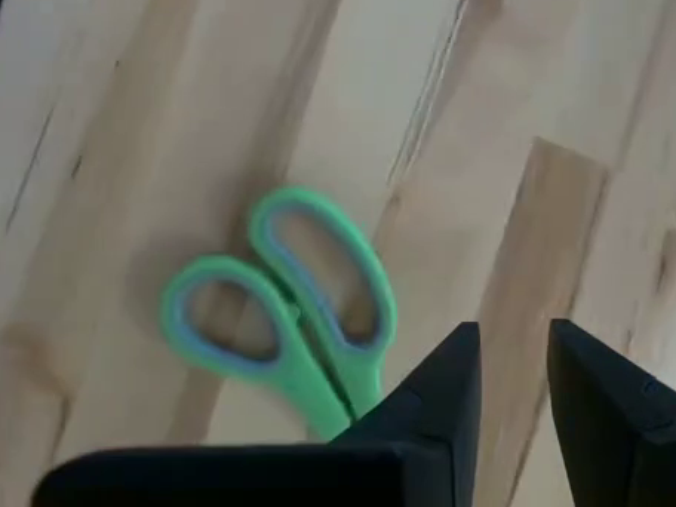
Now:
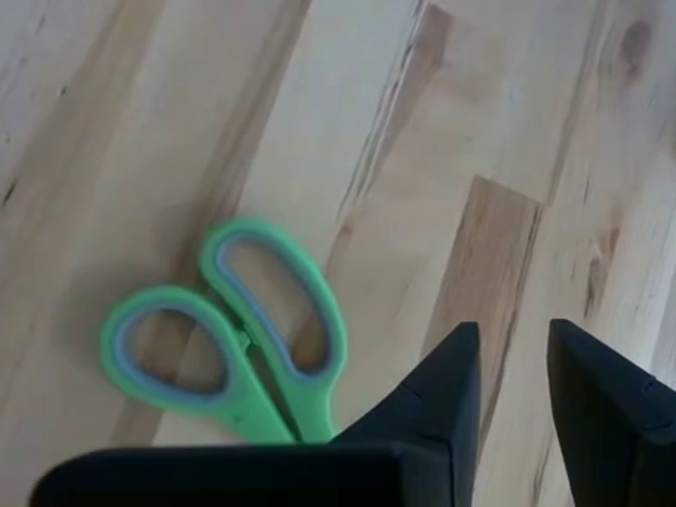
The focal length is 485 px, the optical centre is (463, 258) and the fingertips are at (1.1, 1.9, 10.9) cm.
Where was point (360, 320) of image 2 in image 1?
[411, 293]
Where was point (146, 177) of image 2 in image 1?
[196, 148]
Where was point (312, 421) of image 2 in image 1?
[362, 392]
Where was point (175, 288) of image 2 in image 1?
[228, 259]
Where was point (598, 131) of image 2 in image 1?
out of view
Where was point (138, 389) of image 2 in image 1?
[198, 356]
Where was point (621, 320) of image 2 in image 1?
out of view
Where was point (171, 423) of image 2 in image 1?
[229, 388]
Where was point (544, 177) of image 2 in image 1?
[615, 137]
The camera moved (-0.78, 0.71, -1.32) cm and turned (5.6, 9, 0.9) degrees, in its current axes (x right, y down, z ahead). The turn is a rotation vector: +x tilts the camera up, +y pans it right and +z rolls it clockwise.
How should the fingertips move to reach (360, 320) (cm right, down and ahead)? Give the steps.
Match in image 1: (411, 293)
Lens distortion: small
With the camera's turn undone = (411, 293) rotated by (-5.6, -9, -0.9) degrees = (332, 345)
Shift in x = 332 - 360 = -28 px
Pixels from centre = 332 - 463 = -131 px
Depth = (focal length * move right - pixels from centre * move ahead) / shift = (485 * (-0.78) - (-131) * (-1.32)) / (-28) = (-378.3 - 172.92) / (-28) = -551.22 / (-28) = 19.7 cm
Right of the camera = (x - centre x) * depth / focal length = (360 - 463) * 19.7 / 485 = -4.2 cm
Down from the camera = (y - centre y) * depth / focal length = (320 - 258) * 19.7 / 485 = 2.5 cm
From the fingertips = (right, down, depth) - fingertips = (-4.2, 2.5, 19.7) - (1.1, 1.9, 10.9) = (-5.3, 0.6, 8.8) cm
Between the fingers? no
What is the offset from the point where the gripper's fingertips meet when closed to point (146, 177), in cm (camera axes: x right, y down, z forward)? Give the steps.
Match in image 1: (196, 148)
Lens distortion: small
With the camera's turn undone = (196, 148) rotated by (-5.6, -9, -0.9) degrees = (91, 193)
Shift in x = 91 - 146 = -55 px
Pixels from centre = 91 - 463 = -372 px
Depth = (focal length * move right - pixels from centre * move ahead) / shift = (485 * (-0.78) - (-372) * (-1.32)) / (-55) = (-378.3 - 491.04) / (-55) = -869.34 / (-55) = 15.8 cm
Right of the camera: about -10.5 cm
Down from the camera: about -2.7 cm
From the fingertips = (right, down, depth) - fingertips = (-10.5, -2.7, 15.8) - (1.1, 1.9, 10.9) = (-11.6, -4.6, 4.9) cm
Between the fingers? no
